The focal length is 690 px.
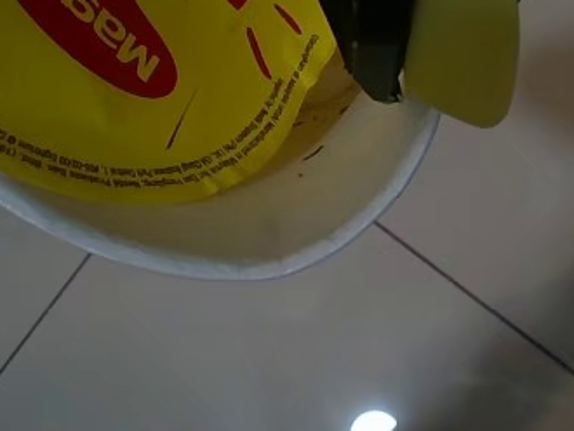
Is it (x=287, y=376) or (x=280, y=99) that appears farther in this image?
(x=287, y=376)

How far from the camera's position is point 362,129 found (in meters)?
0.126

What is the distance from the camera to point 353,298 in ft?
1.963

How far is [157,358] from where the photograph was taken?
0.639 m

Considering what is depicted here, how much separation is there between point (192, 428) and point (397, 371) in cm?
18.8

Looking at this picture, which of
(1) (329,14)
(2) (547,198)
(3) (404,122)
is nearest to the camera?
(1) (329,14)

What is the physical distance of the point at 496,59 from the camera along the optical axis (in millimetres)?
76

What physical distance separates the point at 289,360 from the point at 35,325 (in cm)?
24.7

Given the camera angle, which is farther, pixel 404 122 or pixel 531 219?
pixel 531 219

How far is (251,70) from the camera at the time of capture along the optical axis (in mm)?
127

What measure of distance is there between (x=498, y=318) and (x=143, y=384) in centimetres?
32.0

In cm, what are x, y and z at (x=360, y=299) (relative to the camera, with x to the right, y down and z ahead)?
(6.5, 7.2, 59.7)

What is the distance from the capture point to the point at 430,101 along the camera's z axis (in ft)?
0.281

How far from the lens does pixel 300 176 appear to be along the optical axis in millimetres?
128

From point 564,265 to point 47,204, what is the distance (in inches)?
20.39

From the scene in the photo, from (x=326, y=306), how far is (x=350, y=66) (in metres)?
0.526

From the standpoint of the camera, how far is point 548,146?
56.7 cm

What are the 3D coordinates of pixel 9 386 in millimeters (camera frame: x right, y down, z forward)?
(-261, 161, 680)

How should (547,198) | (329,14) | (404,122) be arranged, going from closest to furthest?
(329,14) < (404,122) < (547,198)

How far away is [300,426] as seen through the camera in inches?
23.48

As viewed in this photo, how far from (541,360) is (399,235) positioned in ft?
0.510

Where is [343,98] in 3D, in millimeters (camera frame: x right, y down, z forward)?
(11, -23, 132)
